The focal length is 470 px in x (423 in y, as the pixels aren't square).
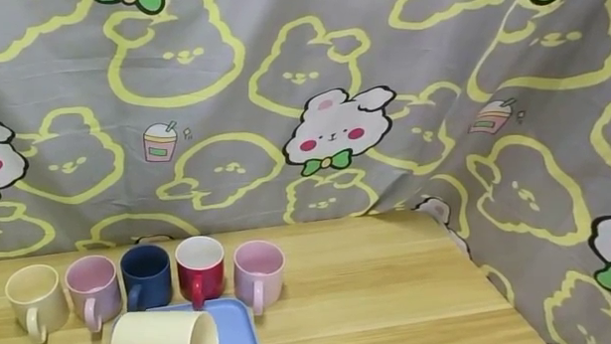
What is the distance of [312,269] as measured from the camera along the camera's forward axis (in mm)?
861

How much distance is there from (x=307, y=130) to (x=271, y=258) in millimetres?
248

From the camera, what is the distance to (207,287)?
0.75 metres

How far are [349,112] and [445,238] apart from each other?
33.8 centimetres

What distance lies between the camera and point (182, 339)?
1.529 feet

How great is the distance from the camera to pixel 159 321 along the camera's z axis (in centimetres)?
47.8

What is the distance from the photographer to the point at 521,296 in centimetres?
83.9

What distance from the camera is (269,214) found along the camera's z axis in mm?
919

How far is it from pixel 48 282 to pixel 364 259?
21.42 inches

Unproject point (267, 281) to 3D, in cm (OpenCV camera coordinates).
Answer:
(-5.9, 18.8, 73.5)

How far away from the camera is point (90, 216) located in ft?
2.51

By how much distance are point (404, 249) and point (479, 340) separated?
0.20 metres

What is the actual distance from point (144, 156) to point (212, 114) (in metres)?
0.13

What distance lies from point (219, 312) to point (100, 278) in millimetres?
202

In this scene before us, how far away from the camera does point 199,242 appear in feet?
2.46

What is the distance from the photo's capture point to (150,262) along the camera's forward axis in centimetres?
72.0

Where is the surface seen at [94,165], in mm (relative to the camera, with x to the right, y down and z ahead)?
(-336, -11, 703)

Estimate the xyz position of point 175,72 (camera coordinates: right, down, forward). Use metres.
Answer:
(-0.189, -0.164, 0.665)
